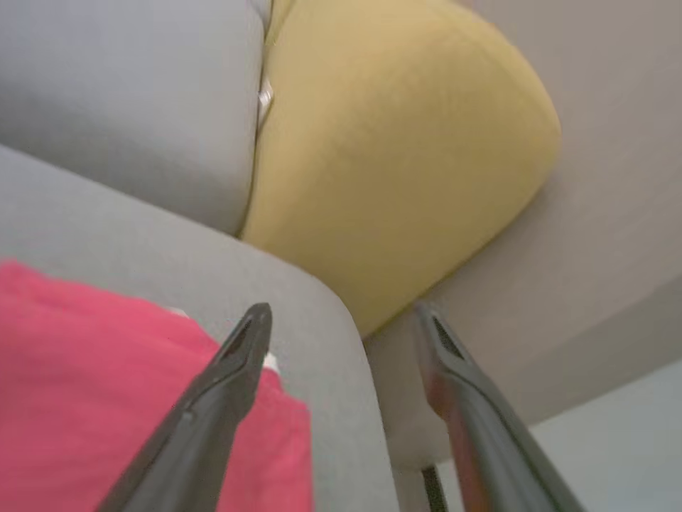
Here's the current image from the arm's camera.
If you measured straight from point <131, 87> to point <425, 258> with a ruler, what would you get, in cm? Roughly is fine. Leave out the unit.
47
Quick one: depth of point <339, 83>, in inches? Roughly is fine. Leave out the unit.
16
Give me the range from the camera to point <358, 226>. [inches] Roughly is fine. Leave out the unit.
19
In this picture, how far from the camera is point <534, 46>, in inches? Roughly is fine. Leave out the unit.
24
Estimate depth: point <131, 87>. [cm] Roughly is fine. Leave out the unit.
45
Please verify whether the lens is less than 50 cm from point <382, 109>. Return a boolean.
true
